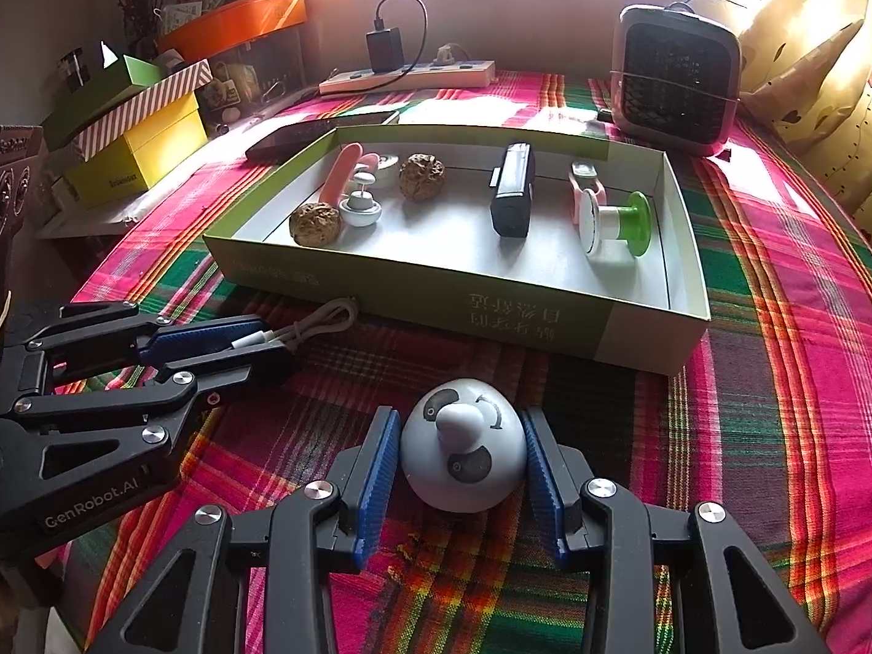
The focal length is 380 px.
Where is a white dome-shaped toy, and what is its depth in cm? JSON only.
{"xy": [462, 447], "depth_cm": 10.3}
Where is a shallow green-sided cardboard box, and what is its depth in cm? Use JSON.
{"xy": [653, 333], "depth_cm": 12.2}
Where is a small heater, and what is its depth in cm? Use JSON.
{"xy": [677, 64], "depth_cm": 21.8}
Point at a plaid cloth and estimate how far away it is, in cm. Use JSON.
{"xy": [428, 630], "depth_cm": 8.7}
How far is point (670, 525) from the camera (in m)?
0.07
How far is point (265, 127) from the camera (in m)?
0.42
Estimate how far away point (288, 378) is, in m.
0.14
